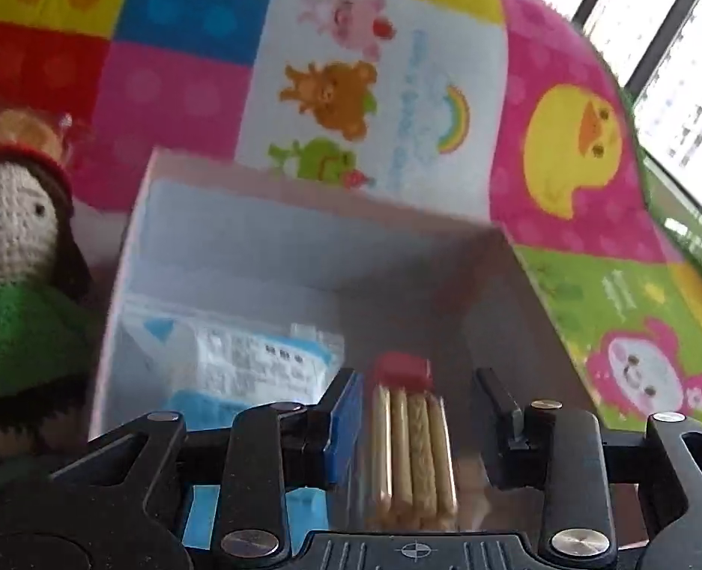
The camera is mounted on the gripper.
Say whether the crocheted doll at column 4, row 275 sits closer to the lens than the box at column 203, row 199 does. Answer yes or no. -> yes
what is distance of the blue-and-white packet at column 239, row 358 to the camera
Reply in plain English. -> It's about 20.5 centimeters away.
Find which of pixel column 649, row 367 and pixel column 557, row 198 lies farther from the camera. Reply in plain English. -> It's pixel column 557, row 198.
